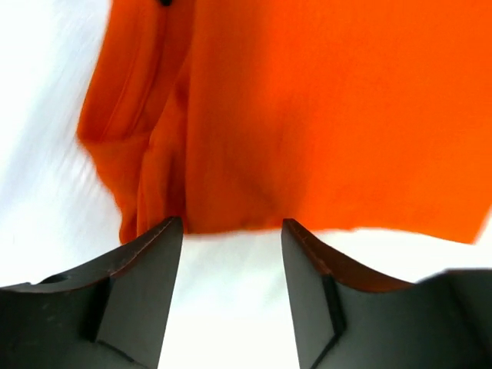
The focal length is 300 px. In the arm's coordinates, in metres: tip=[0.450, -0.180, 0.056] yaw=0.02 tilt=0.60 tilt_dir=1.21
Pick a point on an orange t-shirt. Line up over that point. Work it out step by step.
Orange t-shirt: at (323, 115)
Going straight down, the gripper lands at: (230, 220)
Error right in the image ≈ 0.048 m
Error up in the image ≈ 0.051 m
Image right, in the arm's axes = (cos(yaw), sin(yaw)) = (cos(0.02), sin(0.02)) = (1.000, 0.020)
Image up, in the arm's axes = (-sin(yaw), cos(yaw)) = (-0.020, 1.000)
Move = error right × image right + error up × image up = 0.048 × (1.000, 0.020) + 0.051 × (-0.020, 1.000) = (0.047, 0.052) m
Target = tip + move = (0.450, -0.180) + (0.047, 0.052) = (0.497, -0.128) m
Length of the move = √(0.047² + 0.052²) = 0.070 m
Lined up before moving (within 0.02 m)? 0.070 ≥ 0.02, so no
